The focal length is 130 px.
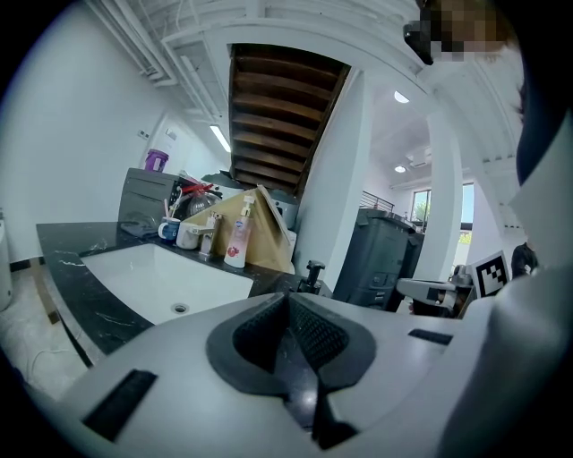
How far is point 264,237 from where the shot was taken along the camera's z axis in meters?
0.521

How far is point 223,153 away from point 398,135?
169.87 inches

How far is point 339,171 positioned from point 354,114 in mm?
567

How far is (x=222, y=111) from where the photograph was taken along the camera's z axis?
188.0cm

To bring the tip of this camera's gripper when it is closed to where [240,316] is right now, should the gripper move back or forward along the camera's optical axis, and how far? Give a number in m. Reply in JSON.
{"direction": "back", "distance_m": 0.039}

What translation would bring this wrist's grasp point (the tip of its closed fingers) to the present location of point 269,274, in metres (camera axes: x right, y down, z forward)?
(-0.076, 0.117, 0.387)

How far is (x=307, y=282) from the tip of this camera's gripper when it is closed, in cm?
17.8

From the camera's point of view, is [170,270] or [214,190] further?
[214,190]

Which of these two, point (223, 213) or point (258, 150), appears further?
point (258, 150)

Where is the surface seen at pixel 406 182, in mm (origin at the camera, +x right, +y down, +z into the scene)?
(3888, -1542, 3412)

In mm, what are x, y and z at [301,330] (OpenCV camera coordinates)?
(11, 77, 88)

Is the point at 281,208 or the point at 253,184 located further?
the point at 253,184

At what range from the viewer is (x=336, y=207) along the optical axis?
92.5 centimetres

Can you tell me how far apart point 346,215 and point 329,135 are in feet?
5.289

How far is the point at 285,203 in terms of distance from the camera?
1534 millimetres

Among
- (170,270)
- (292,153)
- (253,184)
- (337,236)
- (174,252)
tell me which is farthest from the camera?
(253,184)

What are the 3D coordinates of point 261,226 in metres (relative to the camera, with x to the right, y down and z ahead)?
(-0.096, -0.010, 0.510)

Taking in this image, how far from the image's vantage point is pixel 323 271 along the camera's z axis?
2.768 ft

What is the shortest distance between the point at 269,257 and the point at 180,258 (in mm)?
336

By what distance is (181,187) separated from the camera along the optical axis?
0.652 m

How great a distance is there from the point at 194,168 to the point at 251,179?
1702 millimetres

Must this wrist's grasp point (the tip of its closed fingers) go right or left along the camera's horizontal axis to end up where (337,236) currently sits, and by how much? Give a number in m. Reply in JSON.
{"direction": "right", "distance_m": 0.298}

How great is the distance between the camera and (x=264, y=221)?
0.508 metres

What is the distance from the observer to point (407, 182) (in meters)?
3.408

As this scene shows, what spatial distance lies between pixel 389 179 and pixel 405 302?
4.562m

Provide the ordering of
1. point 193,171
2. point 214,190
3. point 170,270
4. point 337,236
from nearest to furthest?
point 170,270 → point 337,236 → point 214,190 → point 193,171

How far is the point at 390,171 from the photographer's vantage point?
3336mm
